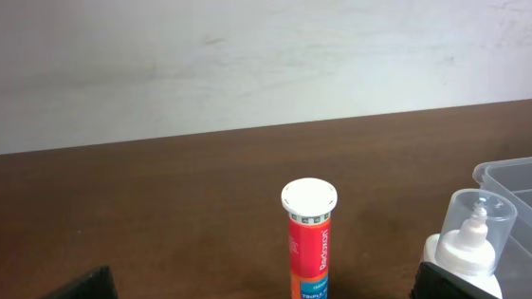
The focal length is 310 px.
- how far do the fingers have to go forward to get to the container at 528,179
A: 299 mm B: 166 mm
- B
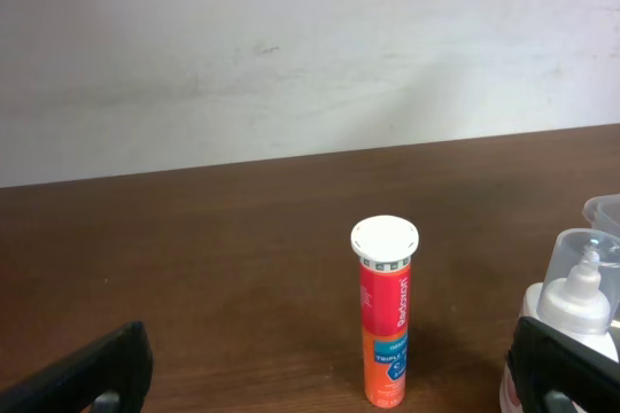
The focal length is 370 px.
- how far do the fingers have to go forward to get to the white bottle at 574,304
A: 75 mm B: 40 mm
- A
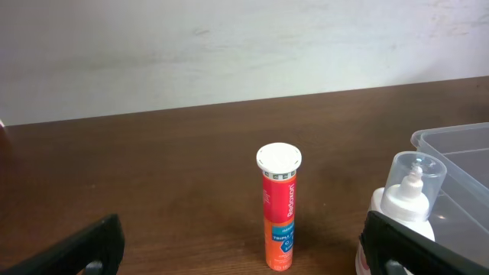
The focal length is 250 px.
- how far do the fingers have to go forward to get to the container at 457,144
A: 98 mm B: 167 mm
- B
